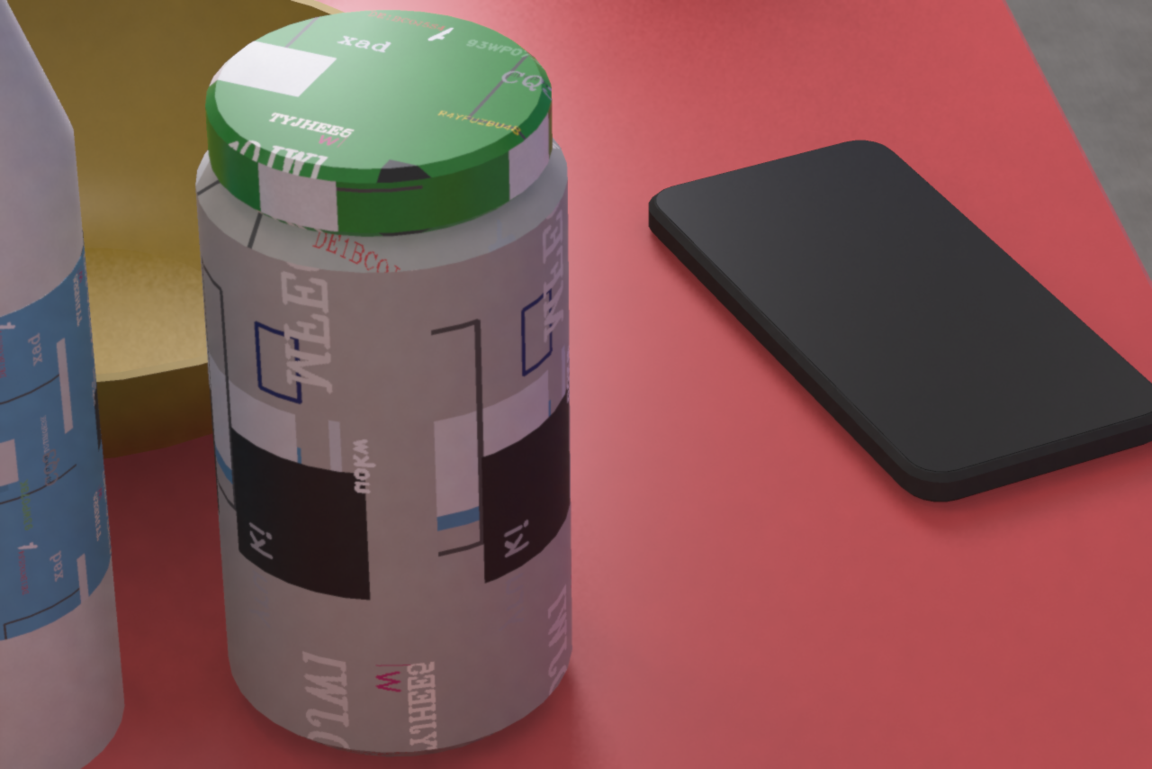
Give me the difference in range between the phone at [904, 320] and the jar at [389, 378], the first being farther.

18 cm.

Give me the difference in range between point [124, 33] and point [464, 608], the first being farther.

21 cm.

Depth comparison between point [190, 216] and point [31, 282]: which is farther?

Point [190, 216].

depth from camera for point [599, 271]

98 cm.

Which has the larger depth value, point [764, 317] or point [484, 716]?

Point [764, 317].

